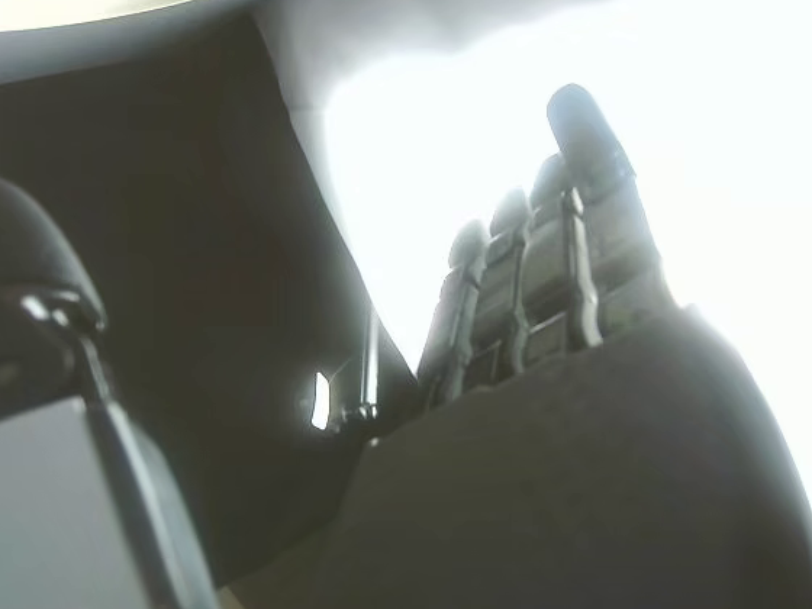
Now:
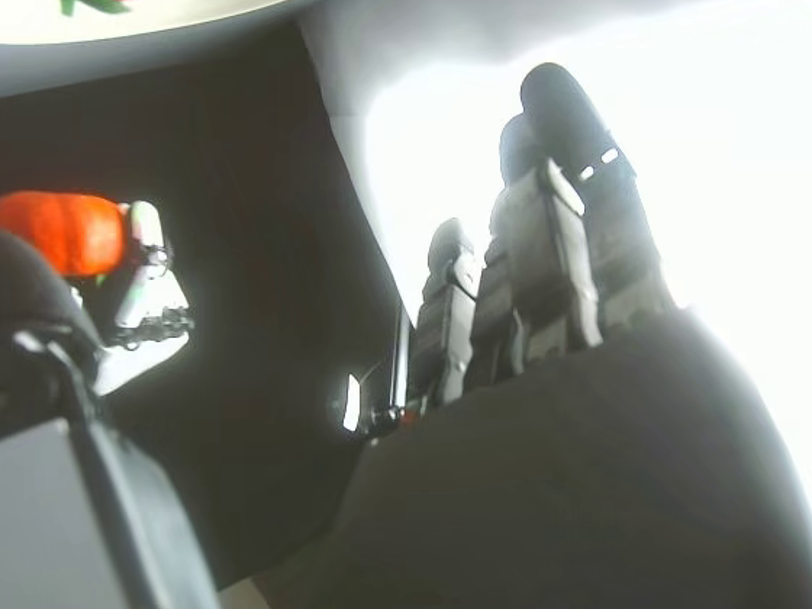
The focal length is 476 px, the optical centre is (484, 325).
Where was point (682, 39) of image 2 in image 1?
[631, 27]
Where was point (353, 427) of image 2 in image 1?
[323, 425]
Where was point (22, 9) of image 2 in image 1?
out of view
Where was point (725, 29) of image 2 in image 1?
[673, 16]
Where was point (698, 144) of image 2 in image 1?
[650, 131]
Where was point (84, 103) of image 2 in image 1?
[31, 102]
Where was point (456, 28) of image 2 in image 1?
[410, 18]
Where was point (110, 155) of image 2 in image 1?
[61, 155]
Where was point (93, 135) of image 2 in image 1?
[42, 135]
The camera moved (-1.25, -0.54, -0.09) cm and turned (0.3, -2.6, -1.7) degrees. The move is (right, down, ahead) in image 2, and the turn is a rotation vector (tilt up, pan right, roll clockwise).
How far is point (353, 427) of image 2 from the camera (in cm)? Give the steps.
In image 1: (323, 425)
Lens distortion: small
Corrected for the turn = (323, 425) rotated by (-0.3, 2.6, 1.7) degrees = (344, 422)
Shift in x = 344 - 353 = -9 px, too small to triangulate
Depth: about 59.6 cm
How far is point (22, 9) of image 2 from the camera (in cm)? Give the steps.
In image 1: out of view, so can't triangulate
Depth: about 25.3 cm
